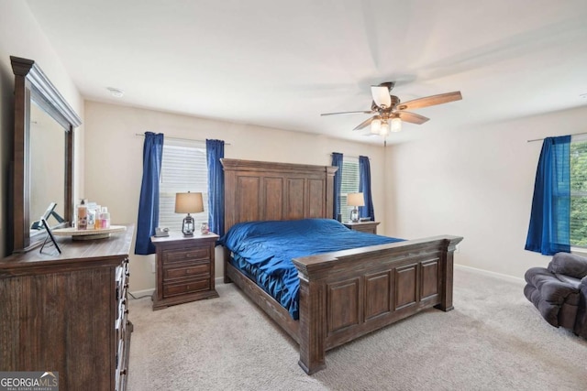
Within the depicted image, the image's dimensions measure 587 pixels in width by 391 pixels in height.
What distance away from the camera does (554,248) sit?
354 centimetres

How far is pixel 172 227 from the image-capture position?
146 inches

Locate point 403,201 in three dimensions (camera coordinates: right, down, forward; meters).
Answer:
(2.49, 0.15, 5.68)

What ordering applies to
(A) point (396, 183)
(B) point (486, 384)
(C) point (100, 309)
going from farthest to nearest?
(A) point (396, 183) → (B) point (486, 384) → (C) point (100, 309)

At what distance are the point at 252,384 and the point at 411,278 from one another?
1.82 metres

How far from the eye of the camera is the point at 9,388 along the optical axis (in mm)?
1067

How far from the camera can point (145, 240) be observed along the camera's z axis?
3.34m

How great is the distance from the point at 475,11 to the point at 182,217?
387 centimetres

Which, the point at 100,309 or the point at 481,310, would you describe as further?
the point at 481,310

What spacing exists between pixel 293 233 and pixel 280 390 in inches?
83.9

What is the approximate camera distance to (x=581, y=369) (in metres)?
1.96

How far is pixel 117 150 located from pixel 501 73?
4458mm

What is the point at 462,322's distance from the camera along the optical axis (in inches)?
105

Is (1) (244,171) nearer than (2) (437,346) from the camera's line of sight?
No

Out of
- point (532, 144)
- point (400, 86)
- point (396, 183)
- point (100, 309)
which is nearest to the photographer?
point (100, 309)

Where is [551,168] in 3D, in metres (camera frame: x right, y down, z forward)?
(3.69, -0.38, 3.57)

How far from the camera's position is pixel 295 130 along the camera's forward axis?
183 inches

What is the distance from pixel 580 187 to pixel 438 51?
3.25 m

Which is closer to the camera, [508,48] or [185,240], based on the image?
[508,48]

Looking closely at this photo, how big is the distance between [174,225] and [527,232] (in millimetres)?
5321

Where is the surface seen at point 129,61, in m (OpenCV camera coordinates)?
(-1.46, -1.19, 2.23)

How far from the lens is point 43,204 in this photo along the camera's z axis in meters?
1.58

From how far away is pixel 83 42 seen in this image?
6.38 feet
